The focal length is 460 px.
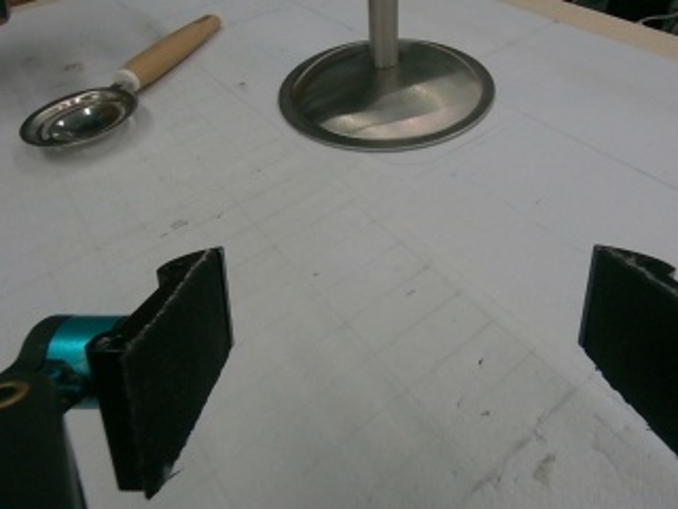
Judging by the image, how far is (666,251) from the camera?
204 millimetres

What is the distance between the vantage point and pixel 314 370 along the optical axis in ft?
0.597

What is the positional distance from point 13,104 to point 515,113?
1.192 feet

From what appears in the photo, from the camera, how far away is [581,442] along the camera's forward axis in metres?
0.153

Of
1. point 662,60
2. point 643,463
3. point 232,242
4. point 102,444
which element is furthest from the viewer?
point 662,60

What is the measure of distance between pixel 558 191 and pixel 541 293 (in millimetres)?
70

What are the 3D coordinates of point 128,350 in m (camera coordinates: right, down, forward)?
(-0.030, 0.014, 0.067)

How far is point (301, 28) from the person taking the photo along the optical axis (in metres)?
0.403

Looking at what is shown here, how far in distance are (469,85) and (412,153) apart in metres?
0.080

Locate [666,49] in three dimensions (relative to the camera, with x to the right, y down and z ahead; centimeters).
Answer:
(23.9, -14.9, 32.3)

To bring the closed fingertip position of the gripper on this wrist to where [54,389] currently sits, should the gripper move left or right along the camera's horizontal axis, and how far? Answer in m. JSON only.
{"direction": "left", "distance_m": 0.052}

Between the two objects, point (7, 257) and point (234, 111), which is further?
point (234, 111)

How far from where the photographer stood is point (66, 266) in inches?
9.20

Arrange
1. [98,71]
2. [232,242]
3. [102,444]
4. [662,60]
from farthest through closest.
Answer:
[98,71]
[662,60]
[232,242]
[102,444]

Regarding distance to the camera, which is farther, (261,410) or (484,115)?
(484,115)

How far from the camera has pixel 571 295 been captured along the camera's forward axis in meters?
0.193

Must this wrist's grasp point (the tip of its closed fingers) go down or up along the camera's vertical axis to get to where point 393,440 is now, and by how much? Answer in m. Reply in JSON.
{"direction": "down", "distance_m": 0.059}

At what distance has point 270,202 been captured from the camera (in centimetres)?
25.0

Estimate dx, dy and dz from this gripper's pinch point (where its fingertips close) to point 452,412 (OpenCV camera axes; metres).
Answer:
(0.028, 0.051, 0.053)

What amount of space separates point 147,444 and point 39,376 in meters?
0.018

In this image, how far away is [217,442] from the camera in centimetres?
16.5

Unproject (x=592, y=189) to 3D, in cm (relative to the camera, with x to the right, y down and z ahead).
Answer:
(13.2, -3.4, 23.5)

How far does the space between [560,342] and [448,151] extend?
0.433ft

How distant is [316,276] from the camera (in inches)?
8.38

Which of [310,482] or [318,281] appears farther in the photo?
[318,281]

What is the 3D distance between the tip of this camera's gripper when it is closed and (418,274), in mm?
99

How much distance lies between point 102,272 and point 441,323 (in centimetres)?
16.3
